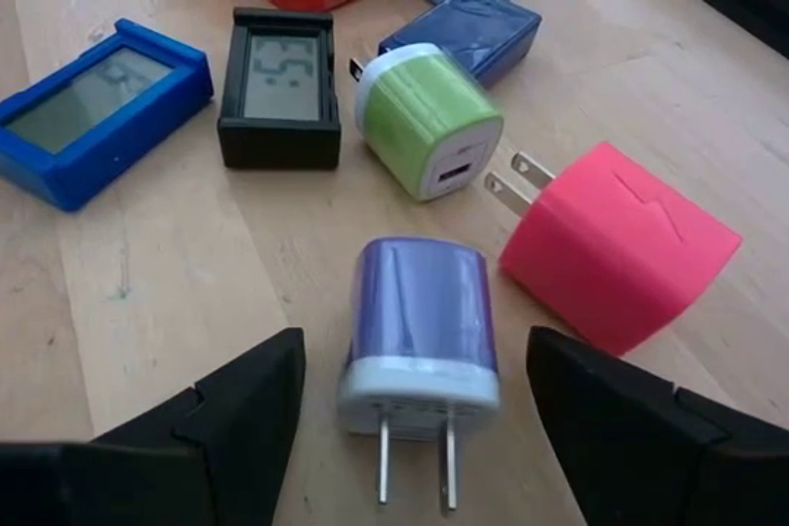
On which side should I place a label so it stays clear of the pink plug adapter at pixel (618, 247), right or left?

Left

To approach the blue display clock at pixel (84, 108) from the side away from the pink plug adapter at pixel (618, 247), do I come in from the left or right, in the camera view?

Left

To push the green plug adapter at pixel (428, 120) away from the blue display clock at pixel (84, 108), should I put my hand on the right or left side of the green plug adapter at pixel (428, 120), as seen from the camera?

Left

Taking horizontal pixel position as a number rising toward the right, does the black display clock at pixel (281, 85) score lower than the purple plug adapter at pixel (421, 336)?

Yes

If every pixel's x is replaced by image width minus x, does the black display clock at pixel (281, 85) then sit to the left or right of the purple plug adapter at pixel (421, 336)?

Right

